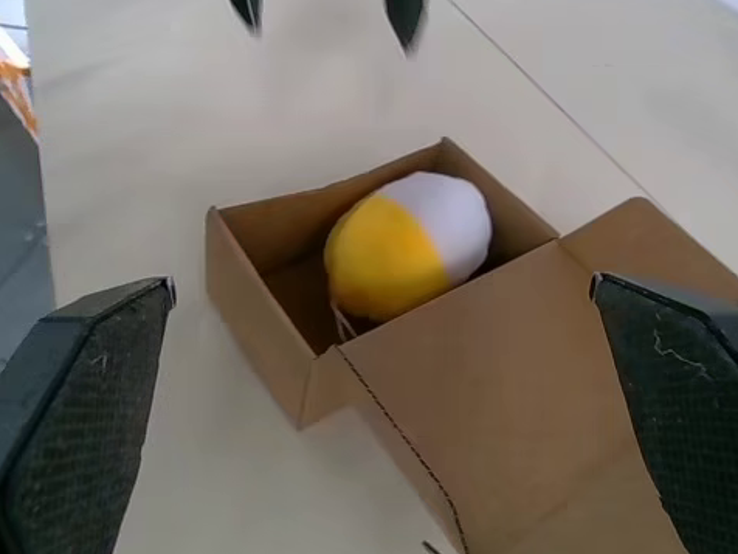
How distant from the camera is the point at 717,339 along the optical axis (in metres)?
0.072

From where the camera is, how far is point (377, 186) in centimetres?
31.0

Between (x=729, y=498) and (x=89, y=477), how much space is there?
7.3 cm

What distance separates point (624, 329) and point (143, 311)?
0.073 m

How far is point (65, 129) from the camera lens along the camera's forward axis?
0.389 metres

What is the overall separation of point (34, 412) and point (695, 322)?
0.247 feet

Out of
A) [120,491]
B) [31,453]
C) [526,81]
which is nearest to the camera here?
[31,453]

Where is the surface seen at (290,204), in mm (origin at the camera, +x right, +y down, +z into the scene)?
(-37, -35, 286)

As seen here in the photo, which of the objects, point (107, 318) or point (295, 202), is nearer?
point (107, 318)

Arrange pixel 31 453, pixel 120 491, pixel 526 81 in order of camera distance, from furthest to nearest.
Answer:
1. pixel 526 81
2. pixel 120 491
3. pixel 31 453

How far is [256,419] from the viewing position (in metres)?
0.277

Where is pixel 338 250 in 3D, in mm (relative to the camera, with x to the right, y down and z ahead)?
(-14, -13, 277)

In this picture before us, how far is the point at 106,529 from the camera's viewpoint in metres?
0.076

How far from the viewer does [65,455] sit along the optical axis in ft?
0.214

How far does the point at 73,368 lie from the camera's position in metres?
0.068

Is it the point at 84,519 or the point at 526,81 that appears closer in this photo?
the point at 84,519

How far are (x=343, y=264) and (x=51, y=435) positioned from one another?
0.214 m

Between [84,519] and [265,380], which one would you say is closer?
[84,519]

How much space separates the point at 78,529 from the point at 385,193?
23.0 centimetres

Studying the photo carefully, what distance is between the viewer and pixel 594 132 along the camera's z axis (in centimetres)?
50.3

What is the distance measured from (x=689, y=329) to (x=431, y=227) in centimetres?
19.6

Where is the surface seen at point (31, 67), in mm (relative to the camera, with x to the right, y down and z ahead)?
(-243, -151, 426)

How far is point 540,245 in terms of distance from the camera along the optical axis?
0.277 metres
